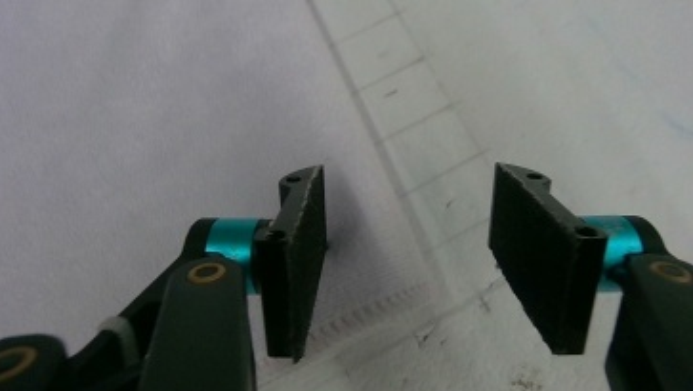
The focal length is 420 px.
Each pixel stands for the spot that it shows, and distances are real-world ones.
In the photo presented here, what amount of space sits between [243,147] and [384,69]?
0.181ft

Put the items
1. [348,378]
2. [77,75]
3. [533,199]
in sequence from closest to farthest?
[533,199]
[348,378]
[77,75]

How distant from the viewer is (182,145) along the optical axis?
0.14 m

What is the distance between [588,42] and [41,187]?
19.5 centimetres

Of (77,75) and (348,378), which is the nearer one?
(348,378)

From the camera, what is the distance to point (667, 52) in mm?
137

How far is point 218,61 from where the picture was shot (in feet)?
0.48

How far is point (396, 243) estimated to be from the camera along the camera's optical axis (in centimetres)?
13.3

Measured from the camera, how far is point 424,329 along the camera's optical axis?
13.0 centimetres

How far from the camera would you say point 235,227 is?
0.08 m

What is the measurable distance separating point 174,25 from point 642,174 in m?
0.17

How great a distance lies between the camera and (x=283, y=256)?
7.2 cm

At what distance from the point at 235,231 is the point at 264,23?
0.10 meters

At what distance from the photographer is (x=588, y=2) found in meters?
0.14

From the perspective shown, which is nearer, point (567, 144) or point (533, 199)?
point (533, 199)

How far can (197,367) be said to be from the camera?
0.173 feet

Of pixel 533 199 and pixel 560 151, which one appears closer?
pixel 533 199

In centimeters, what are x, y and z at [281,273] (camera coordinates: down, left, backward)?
(1.3, 1.1, -7.2)

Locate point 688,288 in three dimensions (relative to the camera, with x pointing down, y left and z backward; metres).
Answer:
(0.015, -0.053, -0.062)

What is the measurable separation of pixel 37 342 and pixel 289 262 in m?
0.04

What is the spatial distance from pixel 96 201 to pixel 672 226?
0.19m

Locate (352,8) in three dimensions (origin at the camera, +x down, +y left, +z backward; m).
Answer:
(-0.066, -0.002, -0.145)

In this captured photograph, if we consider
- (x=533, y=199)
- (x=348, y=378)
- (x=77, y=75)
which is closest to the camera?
(x=533, y=199)
